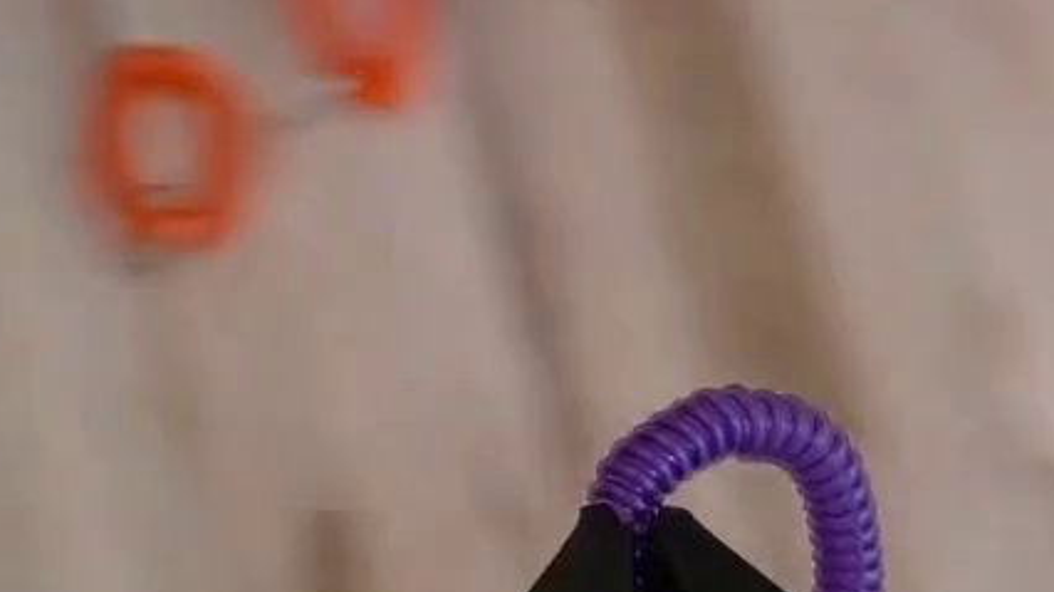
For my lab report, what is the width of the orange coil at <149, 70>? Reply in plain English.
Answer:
Approximately 1.7 inches.
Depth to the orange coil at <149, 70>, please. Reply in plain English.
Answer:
That's 8.7 inches.
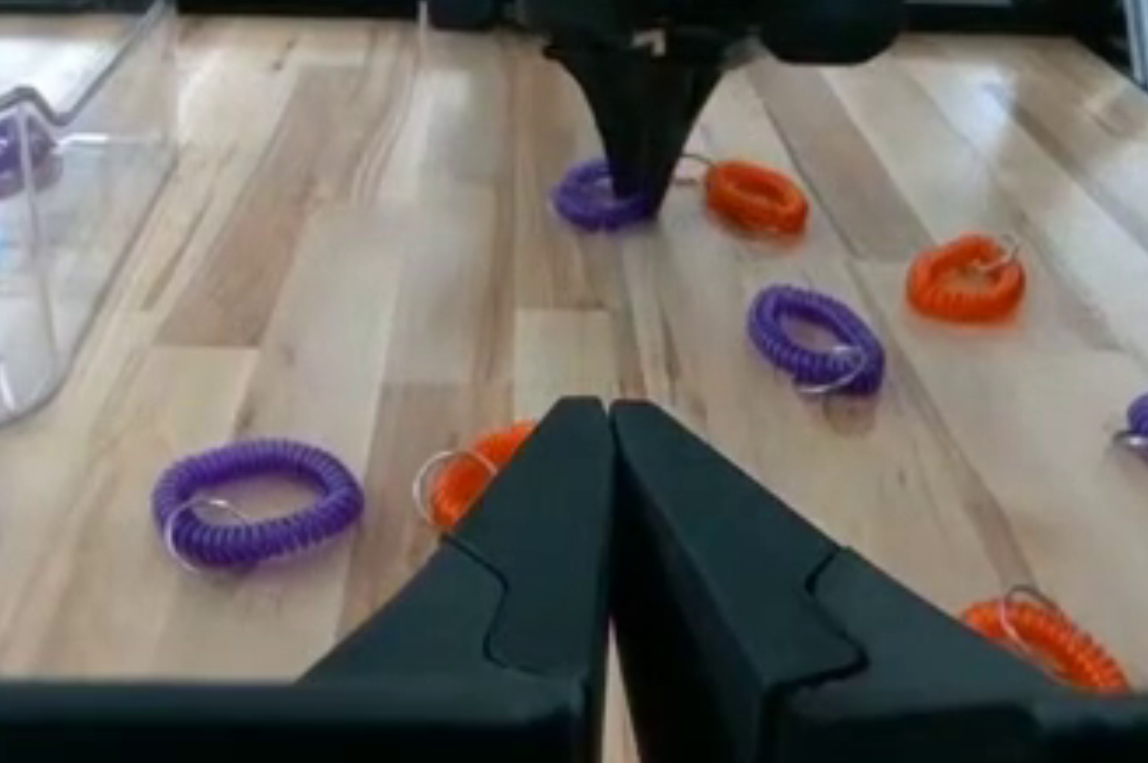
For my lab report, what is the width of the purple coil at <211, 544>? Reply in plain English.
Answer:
Approximately 2.0 inches.
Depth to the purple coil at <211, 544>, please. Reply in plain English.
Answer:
That's 11.6 inches.
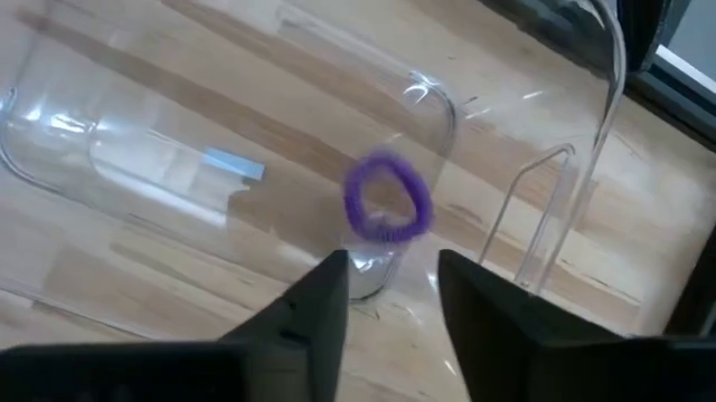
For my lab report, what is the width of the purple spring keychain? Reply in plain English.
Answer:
Approximately 2.0 inches.
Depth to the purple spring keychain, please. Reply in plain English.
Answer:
That's 8.9 inches.
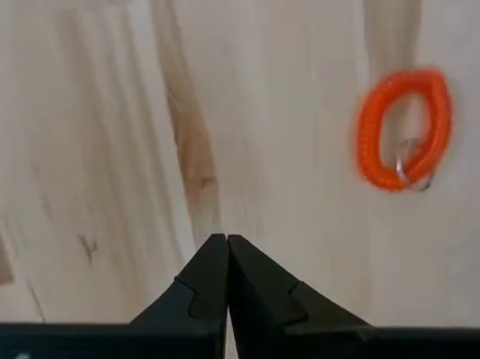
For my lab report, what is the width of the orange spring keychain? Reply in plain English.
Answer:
Approximately 1.7 inches.
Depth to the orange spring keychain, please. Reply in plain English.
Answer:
That's 6.2 inches.
